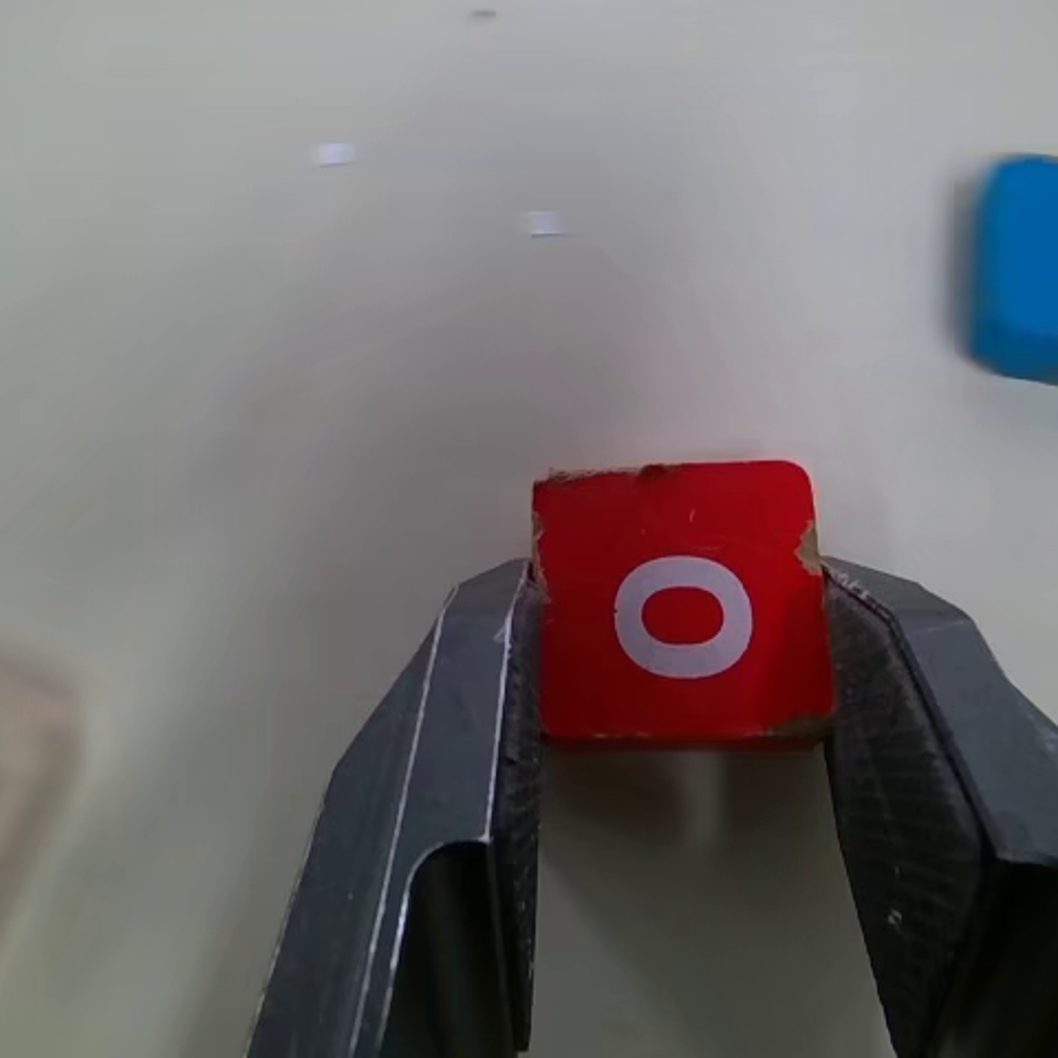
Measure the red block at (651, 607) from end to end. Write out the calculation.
Actual size ≈ 2.9 cm
Edges: (547, 612), (822, 601)
Size in the image = sqrt((822 - 547)^2 + (612 - 601)^2) = 275 px
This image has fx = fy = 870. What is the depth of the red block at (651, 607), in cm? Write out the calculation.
Distance = focal length * actual size / size in the image = 870 * 2.9 / 275 = 9.2 cm
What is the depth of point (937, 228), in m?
0.121
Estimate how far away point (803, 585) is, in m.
0.093
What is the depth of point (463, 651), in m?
0.075
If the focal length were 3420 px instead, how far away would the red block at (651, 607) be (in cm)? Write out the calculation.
Distance = focal length * actual size / size in the image = 3420 * 2.9 / 275 = 36.1 cm
